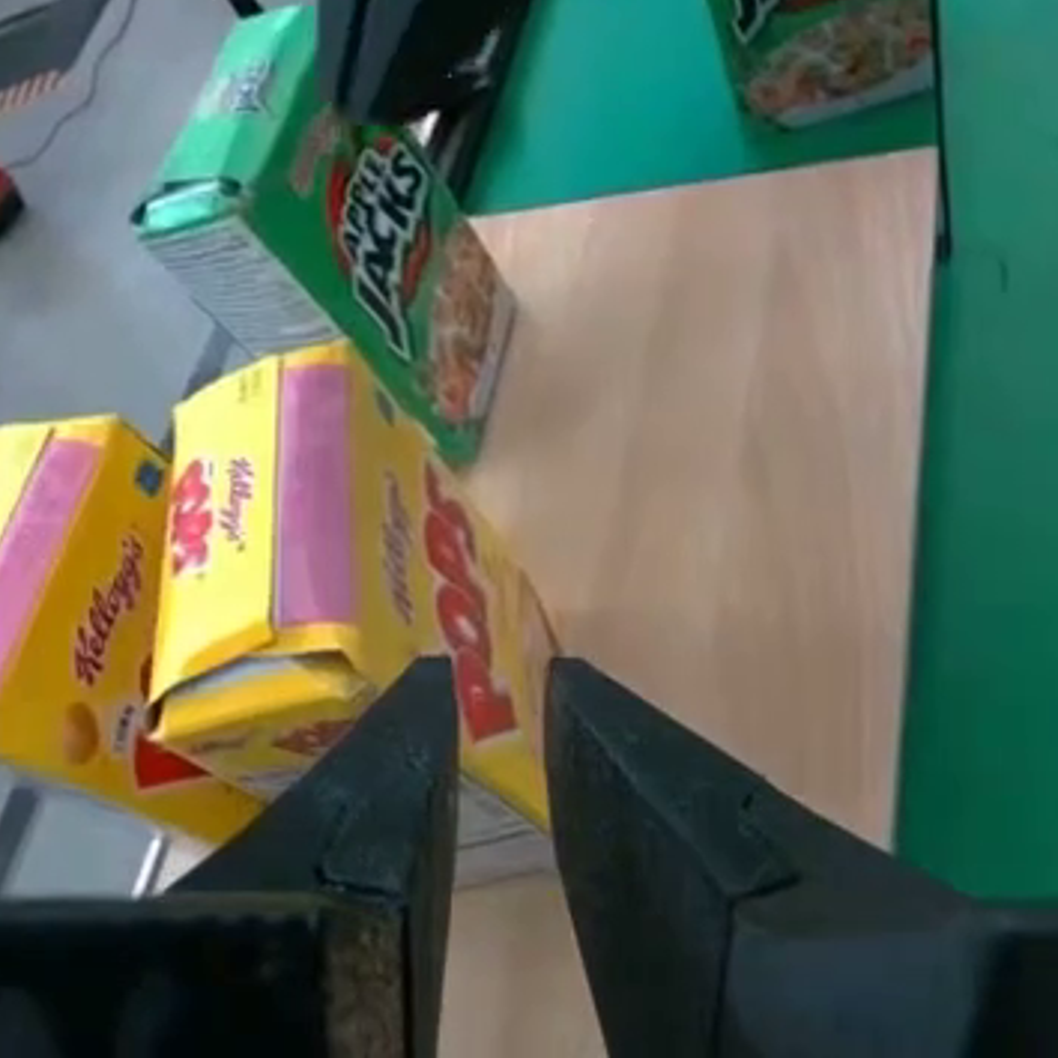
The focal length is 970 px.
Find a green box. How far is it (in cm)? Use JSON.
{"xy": [826, 40], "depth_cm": 35.1}
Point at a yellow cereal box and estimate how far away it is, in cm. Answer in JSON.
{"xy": [339, 569], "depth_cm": 15.5}
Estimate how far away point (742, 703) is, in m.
0.238
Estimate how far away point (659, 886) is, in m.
0.069
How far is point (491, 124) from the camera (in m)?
0.473
